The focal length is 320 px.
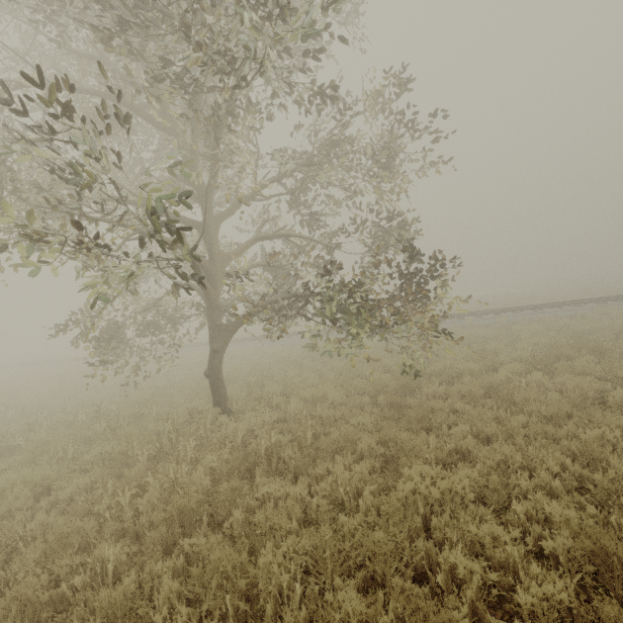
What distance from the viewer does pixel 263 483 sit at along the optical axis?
209 inches

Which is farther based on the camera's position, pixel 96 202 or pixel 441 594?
pixel 96 202

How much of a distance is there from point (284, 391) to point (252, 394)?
117 cm

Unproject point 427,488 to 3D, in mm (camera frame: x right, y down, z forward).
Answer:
(1740, 2647, 4733)

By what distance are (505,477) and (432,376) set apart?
498 cm

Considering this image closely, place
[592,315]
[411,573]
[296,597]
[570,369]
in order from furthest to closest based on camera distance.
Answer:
[592,315] > [570,369] > [411,573] > [296,597]

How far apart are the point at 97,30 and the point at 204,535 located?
756 centimetres

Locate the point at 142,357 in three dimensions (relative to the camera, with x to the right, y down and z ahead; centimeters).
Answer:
(-623, 170, 1168)

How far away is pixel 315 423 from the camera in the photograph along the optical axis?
24.6 feet

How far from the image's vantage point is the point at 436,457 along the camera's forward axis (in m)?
5.79

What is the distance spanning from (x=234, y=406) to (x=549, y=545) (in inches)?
299

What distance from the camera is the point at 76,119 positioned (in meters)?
9.16

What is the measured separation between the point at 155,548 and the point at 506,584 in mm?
4176

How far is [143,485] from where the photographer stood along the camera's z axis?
18.4ft

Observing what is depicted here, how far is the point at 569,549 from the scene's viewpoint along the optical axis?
3.48m

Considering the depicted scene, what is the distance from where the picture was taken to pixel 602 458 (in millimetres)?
4569

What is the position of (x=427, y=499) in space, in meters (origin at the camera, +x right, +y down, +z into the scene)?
(1.76, 2.86, 4.79)

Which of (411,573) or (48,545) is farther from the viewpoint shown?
(48,545)

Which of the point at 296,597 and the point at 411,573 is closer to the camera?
the point at 296,597

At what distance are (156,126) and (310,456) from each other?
9.29 m

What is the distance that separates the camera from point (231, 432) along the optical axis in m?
6.82

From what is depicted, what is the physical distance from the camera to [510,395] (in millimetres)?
7182

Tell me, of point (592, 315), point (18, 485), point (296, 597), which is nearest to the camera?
point (296, 597)
